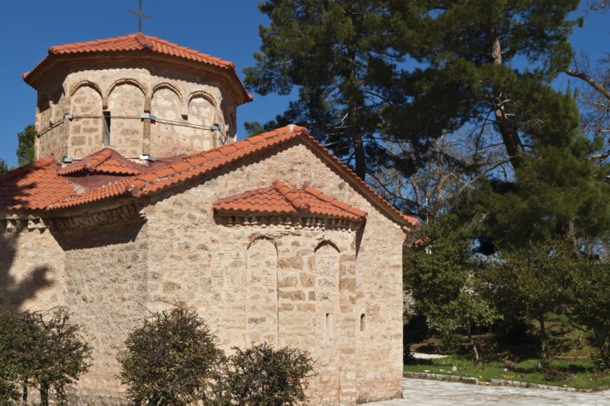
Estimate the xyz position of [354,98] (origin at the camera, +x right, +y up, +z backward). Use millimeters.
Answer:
(1862, 3922, -22156)

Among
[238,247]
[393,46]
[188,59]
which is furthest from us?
[393,46]

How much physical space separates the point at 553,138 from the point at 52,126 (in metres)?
14.0

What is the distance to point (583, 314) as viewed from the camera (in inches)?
574

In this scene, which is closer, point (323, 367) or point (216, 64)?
point (323, 367)

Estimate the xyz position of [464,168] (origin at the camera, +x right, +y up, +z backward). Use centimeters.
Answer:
(572, 124, -2122)

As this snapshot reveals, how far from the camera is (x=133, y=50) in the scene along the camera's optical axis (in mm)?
12071

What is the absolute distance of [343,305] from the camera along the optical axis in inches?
405

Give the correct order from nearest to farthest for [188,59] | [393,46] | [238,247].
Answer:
[238,247] → [188,59] → [393,46]

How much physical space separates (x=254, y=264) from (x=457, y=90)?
12121 mm

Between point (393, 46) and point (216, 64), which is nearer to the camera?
point (216, 64)

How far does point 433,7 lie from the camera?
19844mm

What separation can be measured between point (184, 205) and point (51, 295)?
3.41 m

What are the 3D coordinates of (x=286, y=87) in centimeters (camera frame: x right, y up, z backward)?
(-75, 460, -2359)

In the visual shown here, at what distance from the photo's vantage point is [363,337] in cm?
1123

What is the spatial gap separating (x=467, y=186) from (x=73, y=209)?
45.4 feet

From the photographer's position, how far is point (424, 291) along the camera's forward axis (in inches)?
704

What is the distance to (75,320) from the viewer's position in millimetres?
10307

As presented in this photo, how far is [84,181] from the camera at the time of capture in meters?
11.3

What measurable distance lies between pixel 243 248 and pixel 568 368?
1075 centimetres

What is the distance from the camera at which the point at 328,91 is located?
23.2 m

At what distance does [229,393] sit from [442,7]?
17.1 meters

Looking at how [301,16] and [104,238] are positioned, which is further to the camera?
[301,16]
